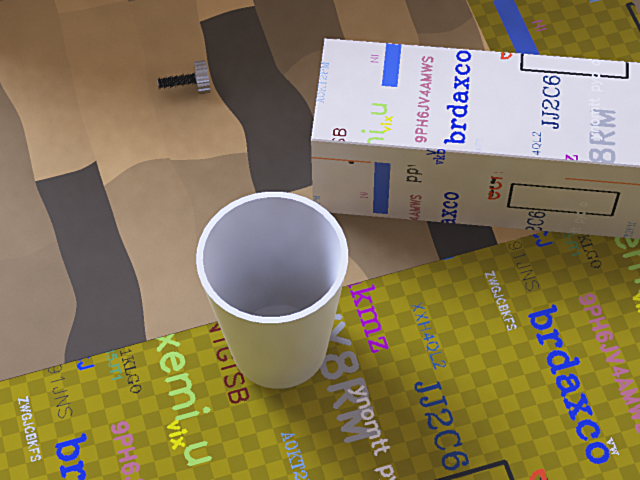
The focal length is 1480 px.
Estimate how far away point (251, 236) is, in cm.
73.6
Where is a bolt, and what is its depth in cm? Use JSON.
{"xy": [190, 78], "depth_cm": 85.5}
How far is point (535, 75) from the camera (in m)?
0.78
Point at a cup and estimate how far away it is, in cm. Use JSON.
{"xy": [274, 278], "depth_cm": 76.8}
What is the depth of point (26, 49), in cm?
88.2
